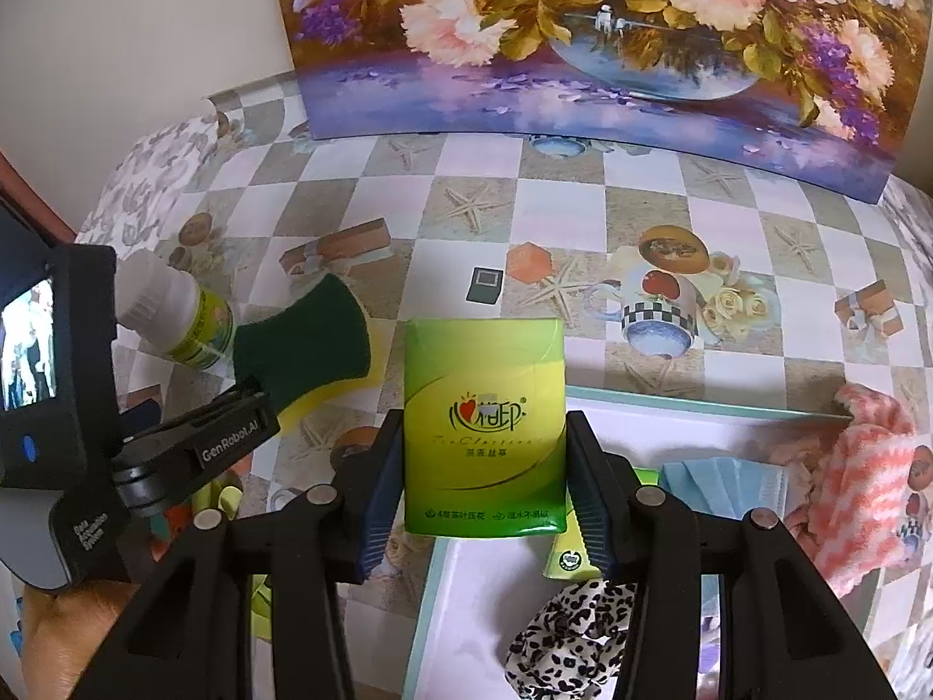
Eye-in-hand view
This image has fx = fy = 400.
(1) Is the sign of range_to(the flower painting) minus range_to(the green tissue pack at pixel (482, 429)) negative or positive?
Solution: positive
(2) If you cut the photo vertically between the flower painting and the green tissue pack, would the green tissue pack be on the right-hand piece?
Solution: no
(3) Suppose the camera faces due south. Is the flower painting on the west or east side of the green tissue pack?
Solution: west
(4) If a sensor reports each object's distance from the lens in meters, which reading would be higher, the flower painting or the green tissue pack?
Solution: the flower painting
